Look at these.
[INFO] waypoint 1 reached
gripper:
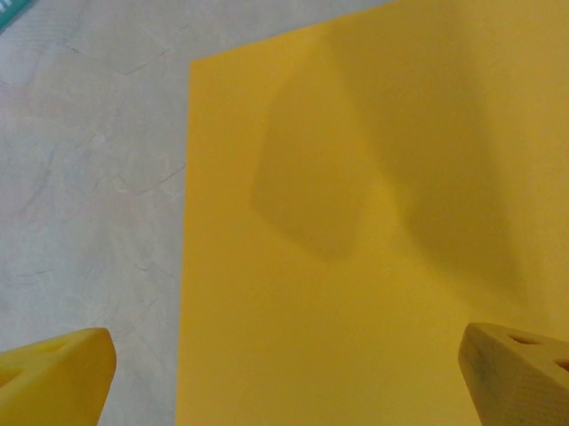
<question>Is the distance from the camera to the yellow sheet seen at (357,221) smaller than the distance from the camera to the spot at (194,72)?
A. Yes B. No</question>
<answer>A. Yes</answer>
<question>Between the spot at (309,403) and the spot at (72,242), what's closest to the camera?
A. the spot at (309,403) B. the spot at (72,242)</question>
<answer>A. the spot at (309,403)</answer>
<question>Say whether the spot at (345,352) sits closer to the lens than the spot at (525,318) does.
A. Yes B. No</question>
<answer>B. No</answer>
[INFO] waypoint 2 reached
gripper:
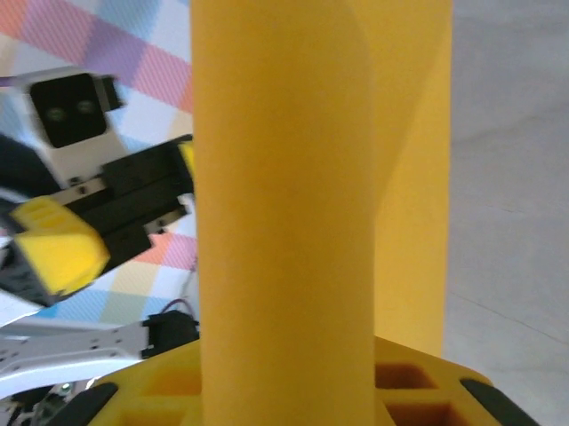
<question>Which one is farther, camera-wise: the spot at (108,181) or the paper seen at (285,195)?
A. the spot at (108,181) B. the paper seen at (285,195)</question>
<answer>A. the spot at (108,181)</answer>
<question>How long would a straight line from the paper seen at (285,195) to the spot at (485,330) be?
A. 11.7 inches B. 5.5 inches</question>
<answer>A. 11.7 inches</answer>
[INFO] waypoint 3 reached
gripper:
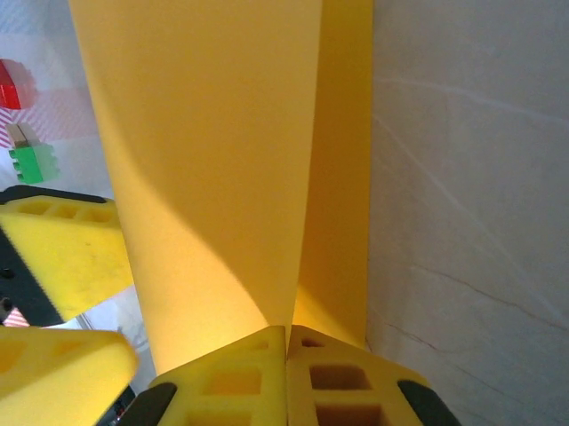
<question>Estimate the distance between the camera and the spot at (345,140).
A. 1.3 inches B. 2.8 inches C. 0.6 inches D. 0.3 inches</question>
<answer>B. 2.8 inches</answer>
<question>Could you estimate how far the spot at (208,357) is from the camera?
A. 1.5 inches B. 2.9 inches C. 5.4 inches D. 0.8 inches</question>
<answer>B. 2.9 inches</answer>
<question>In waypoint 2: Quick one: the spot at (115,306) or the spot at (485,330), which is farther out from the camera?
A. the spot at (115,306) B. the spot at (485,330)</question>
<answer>A. the spot at (115,306)</answer>
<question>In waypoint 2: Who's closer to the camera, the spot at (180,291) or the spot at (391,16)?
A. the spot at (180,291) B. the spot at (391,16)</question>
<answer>B. the spot at (391,16)</answer>
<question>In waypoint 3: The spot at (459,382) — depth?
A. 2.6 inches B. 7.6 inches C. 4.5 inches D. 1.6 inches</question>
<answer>A. 2.6 inches</answer>
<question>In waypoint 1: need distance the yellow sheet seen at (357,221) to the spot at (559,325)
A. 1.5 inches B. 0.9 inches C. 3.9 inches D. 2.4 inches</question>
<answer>D. 2.4 inches</answer>
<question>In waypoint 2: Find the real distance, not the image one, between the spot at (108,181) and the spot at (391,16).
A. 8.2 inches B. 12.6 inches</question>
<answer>A. 8.2 inches</answer>
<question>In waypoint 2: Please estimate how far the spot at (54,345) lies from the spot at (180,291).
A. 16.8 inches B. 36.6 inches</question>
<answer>A. 16.8 inches</answer>
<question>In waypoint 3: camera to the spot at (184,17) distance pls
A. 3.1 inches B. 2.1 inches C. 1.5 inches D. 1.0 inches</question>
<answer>A. 3.1 inches</answer>
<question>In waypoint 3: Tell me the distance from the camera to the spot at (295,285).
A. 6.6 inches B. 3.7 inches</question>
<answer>B. 3.7 inches</answer>
